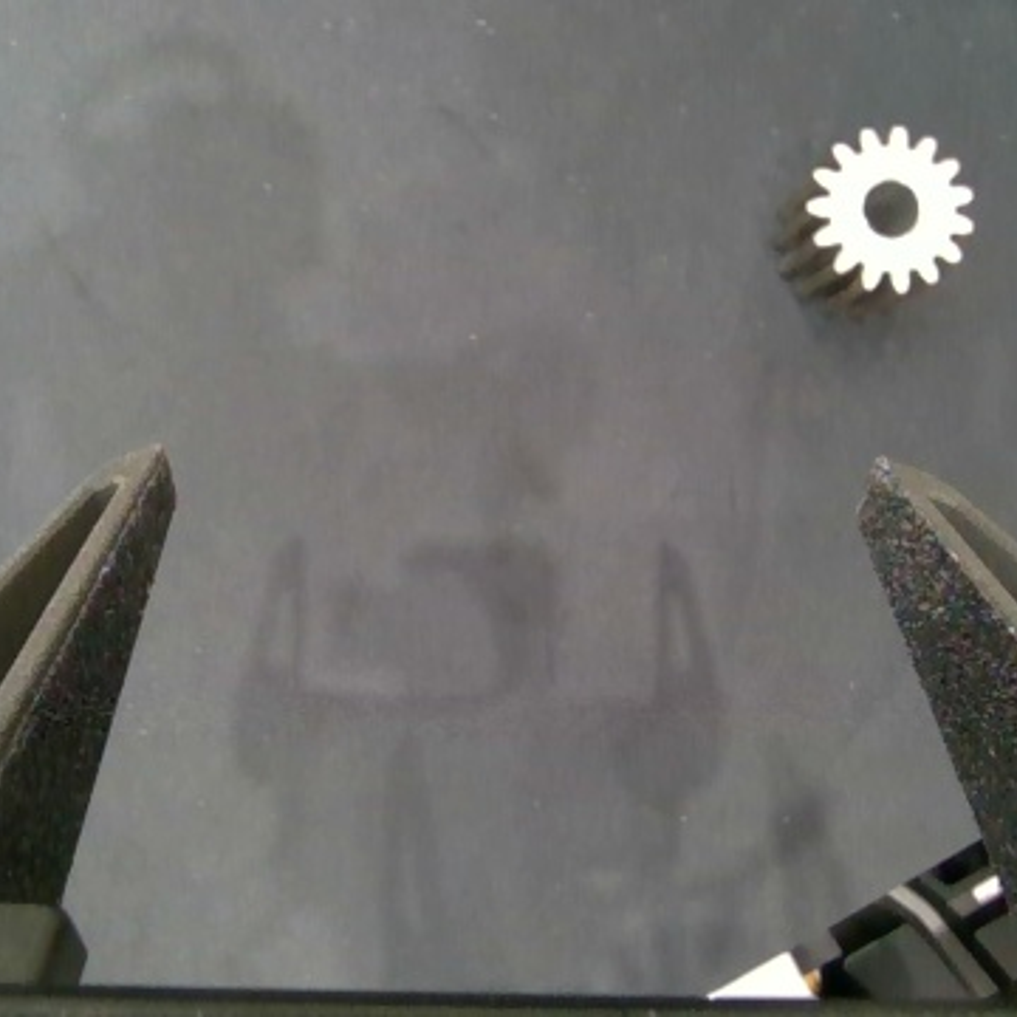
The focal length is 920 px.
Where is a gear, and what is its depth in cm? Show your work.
Pixel: (871, 227)
Edges: (820, 170), (934, 284)
Size in the image = sqrt((934 - 820)^2 + (284 - 170)^2) = 161 px
Physical size ≈ 4.0 cm
Distance = focal length * physical size / size in the image = 920 * 4.0 / 161 = 22.9 cm
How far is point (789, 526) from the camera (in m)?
0.25
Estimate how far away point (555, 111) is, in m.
0.25
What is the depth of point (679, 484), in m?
0.25
